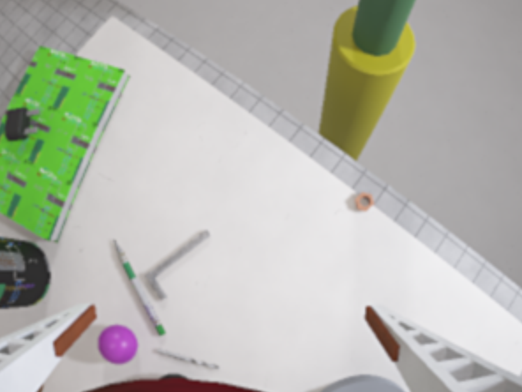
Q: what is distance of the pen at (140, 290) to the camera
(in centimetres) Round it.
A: 38 centimetres
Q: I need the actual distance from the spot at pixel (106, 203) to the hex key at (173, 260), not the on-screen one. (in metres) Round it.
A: 0.10 metres
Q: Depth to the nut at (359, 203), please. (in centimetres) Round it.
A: 38 centimetres
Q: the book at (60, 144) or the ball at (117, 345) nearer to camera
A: the ball
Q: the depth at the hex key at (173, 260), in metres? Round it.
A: 0.38 metres
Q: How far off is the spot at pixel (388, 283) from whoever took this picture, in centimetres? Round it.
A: 37 centimetres
